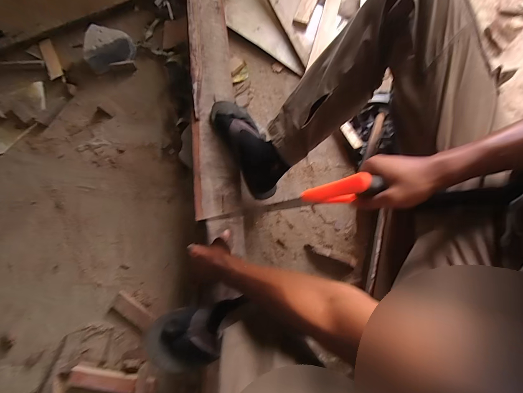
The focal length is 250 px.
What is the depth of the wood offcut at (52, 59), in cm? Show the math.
Endpoints: (44, 39), (57, 78)
Real size ≈ 13.2 cm
Size in the image = √((57 - 44)² + (78 - 39)²) = 41 px
Distance = focal length · real size / size in the image = 250 · 13.2 / 41 = 80.5 cm
